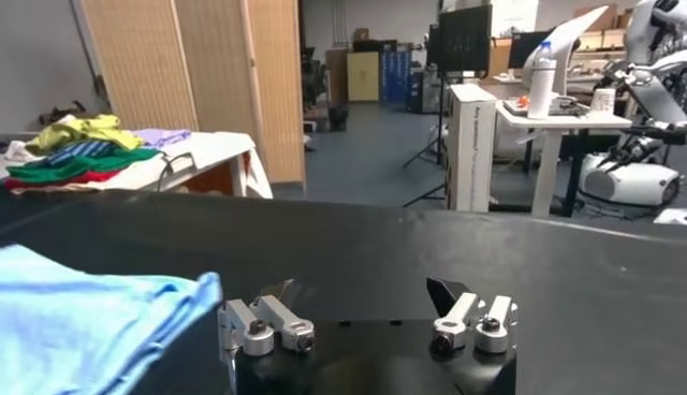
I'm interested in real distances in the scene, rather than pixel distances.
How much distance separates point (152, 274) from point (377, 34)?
24.598ft

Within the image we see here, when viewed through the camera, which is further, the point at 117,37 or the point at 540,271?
the point at 117,37

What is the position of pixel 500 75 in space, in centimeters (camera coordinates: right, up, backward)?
(162.6, 133.3, -368.5)

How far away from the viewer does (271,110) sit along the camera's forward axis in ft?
8.24

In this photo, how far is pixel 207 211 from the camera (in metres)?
0.64

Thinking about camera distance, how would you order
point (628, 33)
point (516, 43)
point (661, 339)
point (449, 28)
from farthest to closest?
point (516, 43) → point (628, 33) → point (449, 28) → point (661, 339)

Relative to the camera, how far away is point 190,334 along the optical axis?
354 mm

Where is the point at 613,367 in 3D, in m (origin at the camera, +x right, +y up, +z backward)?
(0.226, -0.139, -0.295)

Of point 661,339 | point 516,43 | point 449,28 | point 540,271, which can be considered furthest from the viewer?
point 516,43

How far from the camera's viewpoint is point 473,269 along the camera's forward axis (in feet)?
1.43

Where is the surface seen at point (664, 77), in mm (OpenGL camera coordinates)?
(1943, 760, -2131)

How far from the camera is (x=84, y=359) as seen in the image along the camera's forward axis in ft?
0.95

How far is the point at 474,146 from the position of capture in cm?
120.5

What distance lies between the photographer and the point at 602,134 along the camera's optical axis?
2.77m

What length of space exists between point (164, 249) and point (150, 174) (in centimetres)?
47.2

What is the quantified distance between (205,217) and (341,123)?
482.7 centimetres

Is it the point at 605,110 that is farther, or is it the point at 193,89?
the point at 193,89

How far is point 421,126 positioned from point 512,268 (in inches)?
194.28

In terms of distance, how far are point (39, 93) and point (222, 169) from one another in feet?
10.04

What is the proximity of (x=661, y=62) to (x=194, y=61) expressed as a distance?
282.2 cm

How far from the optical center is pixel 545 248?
18.41 inches

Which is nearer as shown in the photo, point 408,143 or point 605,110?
point 605,110

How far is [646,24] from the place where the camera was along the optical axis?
2145 millimetres
